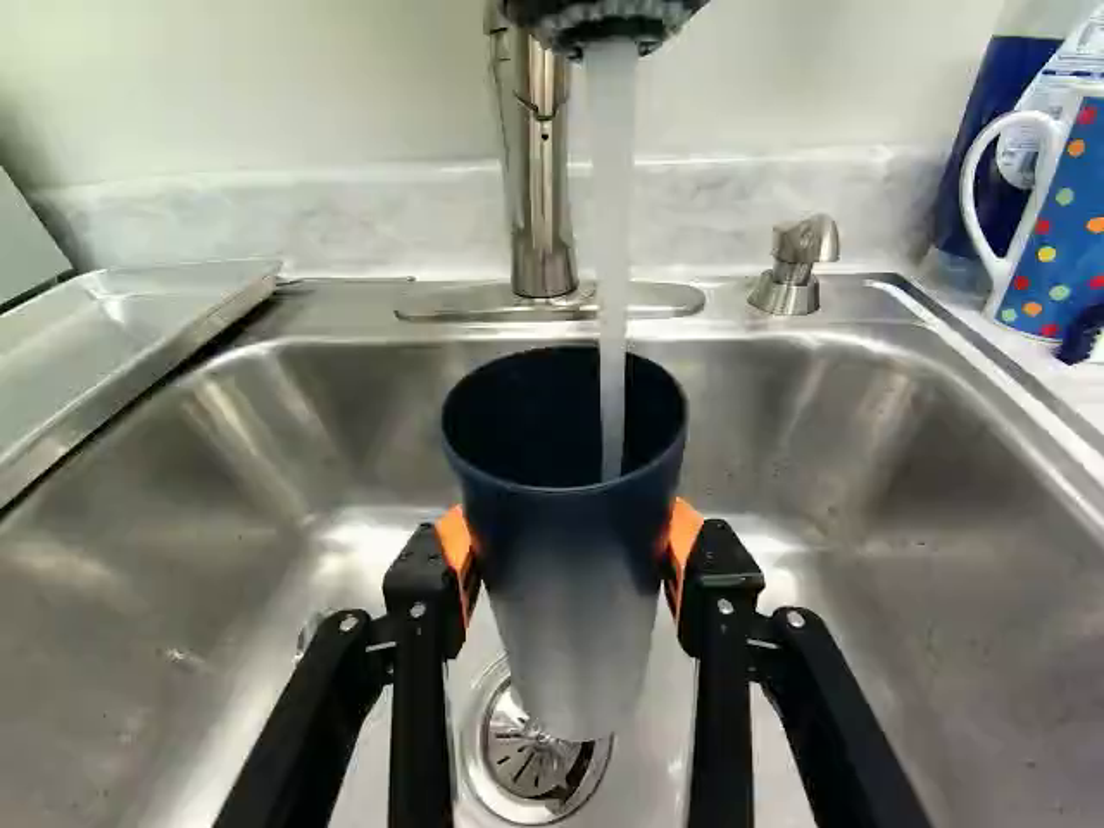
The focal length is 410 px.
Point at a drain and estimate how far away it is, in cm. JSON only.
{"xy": [530, 777], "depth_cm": 28.8}
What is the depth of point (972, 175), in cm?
26.7
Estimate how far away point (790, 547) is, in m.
0.37
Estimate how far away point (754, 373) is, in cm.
31.7
